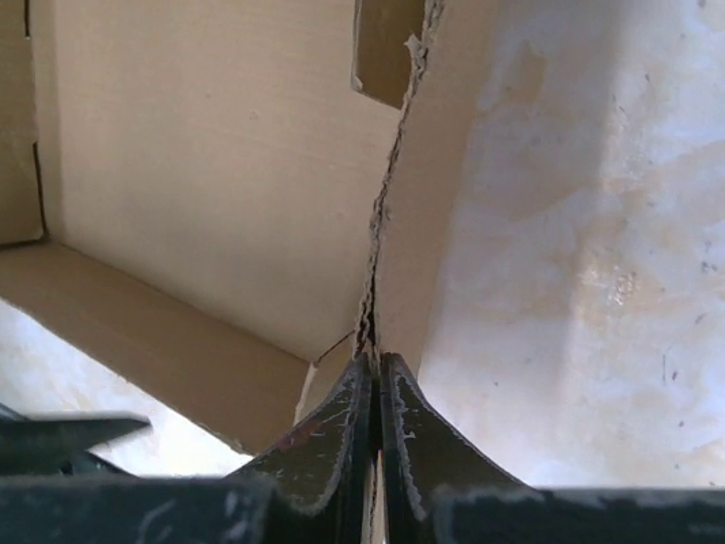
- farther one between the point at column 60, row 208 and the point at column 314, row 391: the point at column 60, row 208
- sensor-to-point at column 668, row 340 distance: 20 cm
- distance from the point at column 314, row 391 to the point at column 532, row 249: 12 cm
